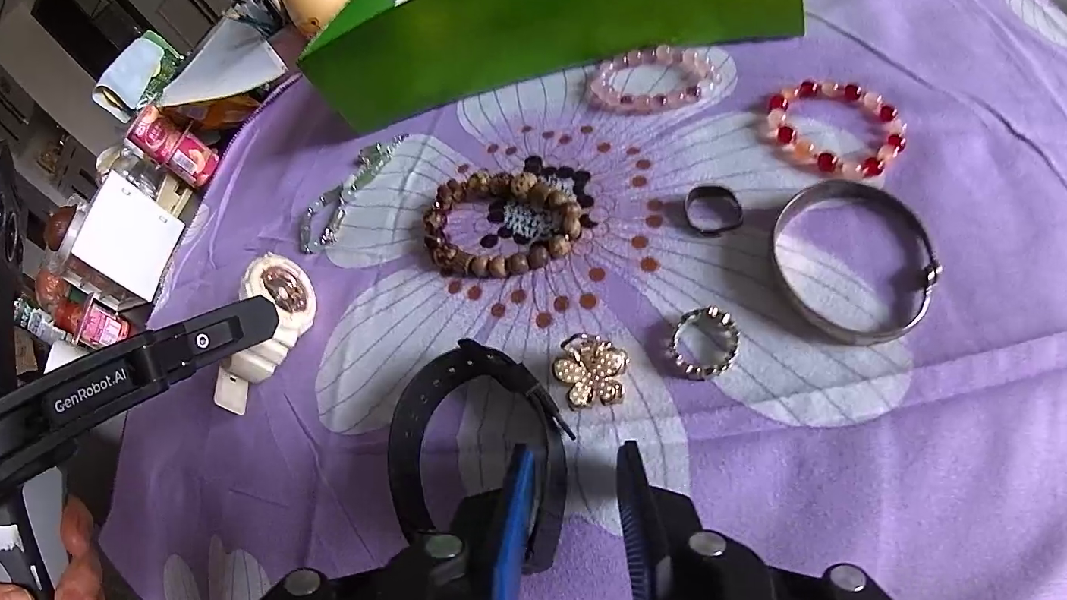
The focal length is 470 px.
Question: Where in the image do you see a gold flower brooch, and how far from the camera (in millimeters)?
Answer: x=590, y=371, 135 mm

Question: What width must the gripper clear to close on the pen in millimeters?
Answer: No pen in view

